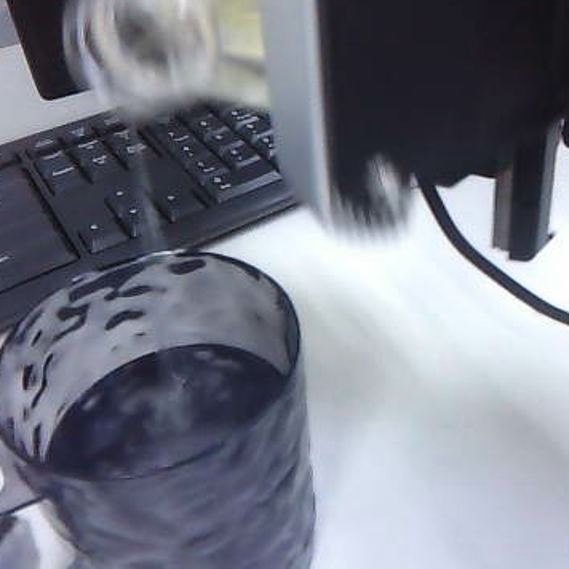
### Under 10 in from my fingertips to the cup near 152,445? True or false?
true

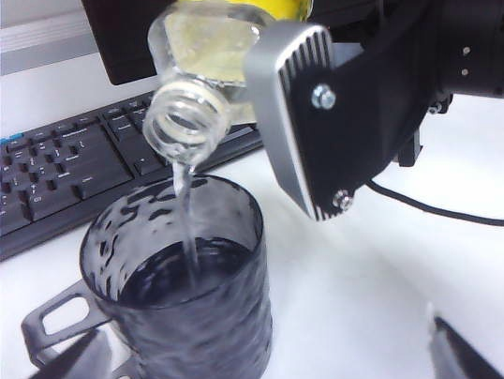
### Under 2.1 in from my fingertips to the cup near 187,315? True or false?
false

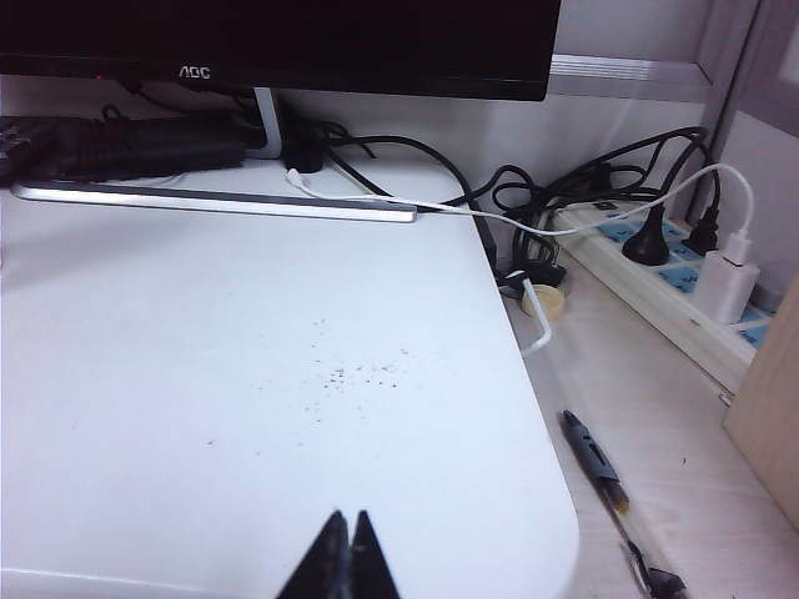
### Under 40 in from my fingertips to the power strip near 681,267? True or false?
true

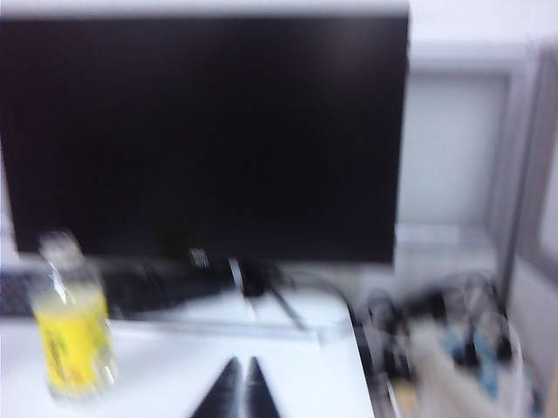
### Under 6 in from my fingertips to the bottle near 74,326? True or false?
false

